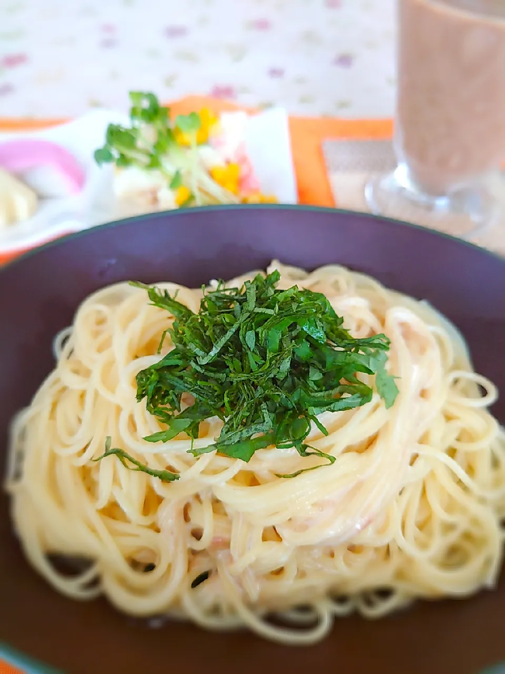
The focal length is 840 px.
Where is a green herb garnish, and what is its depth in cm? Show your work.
Location: (258, 370)
Opposite edges: (137, 382), (385, 356)
Size in pixels = sqrt((385 - 137)^2 + (382 - 356)^2) = 249 px
Physical size ≈ 8.0 cm
Distance = focal length * physical size / size in pixels = 840 * 8.0 / 249 = 27.0 cm
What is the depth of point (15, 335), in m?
0.29
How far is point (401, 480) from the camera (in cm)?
27.9
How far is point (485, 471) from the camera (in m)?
0.29
